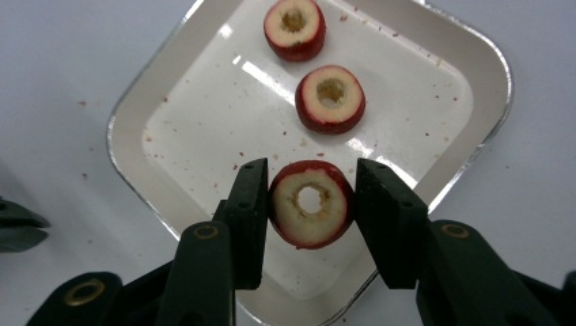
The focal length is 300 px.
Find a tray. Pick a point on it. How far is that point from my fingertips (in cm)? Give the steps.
Where the fingertips would meet: at (310, 179), depth ≈ 11.2 cm
Tray: at (204, 118), depth ≈ 16.1 cm
Ahead = object depth - fingertip depth = 16.1 - 11.2 = 4.9 cm
Right of the fingertips ≈ -5.4 cm
Down from the fingertips ≈ -3.0 cm
Straight-line distance = sqrt(ahead^2 + right^2 + down^2) = sqrt(4.9^2 + (-5.4)^2 + (-3.0)^2) = 7.9 cm
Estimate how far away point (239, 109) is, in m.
0.16
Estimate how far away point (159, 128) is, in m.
0.17
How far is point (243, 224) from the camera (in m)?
0.07
